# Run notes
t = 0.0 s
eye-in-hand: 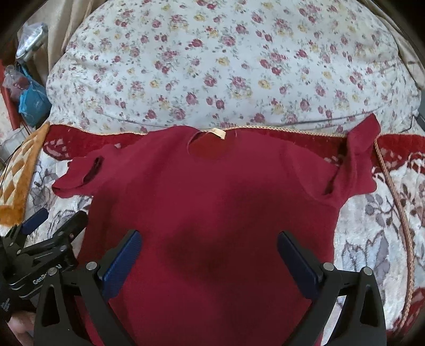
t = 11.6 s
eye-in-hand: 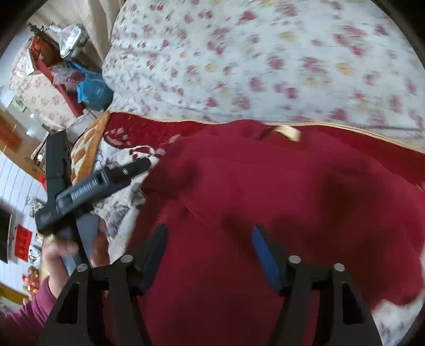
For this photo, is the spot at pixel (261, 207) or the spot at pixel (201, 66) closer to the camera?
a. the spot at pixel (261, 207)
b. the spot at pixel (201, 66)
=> a
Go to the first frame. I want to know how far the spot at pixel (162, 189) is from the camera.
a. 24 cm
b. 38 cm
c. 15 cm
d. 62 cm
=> a
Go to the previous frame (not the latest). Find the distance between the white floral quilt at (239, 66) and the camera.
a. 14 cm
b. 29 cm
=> b
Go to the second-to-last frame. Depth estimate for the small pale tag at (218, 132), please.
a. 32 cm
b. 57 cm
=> a
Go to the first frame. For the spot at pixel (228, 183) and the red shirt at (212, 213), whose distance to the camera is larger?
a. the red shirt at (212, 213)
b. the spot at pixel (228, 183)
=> b
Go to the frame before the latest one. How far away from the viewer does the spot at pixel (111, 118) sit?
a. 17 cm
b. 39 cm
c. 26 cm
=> b
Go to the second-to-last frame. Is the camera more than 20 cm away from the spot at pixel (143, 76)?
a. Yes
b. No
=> a
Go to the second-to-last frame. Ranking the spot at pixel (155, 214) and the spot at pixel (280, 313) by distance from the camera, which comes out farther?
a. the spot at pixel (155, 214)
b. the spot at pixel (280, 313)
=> a
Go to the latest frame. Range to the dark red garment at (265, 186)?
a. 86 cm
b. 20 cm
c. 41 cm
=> b
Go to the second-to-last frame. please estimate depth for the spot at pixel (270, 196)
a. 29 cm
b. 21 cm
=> b
